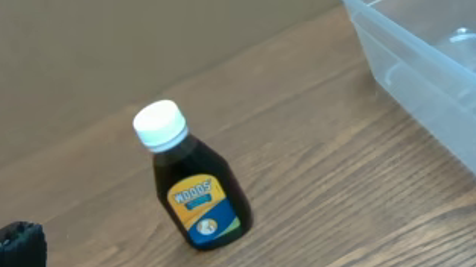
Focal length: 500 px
Can you estimate how wide the bottle actually is? Around 4.8 cm.
Depth estimate for the bottle, please. Around 32.6 cm.
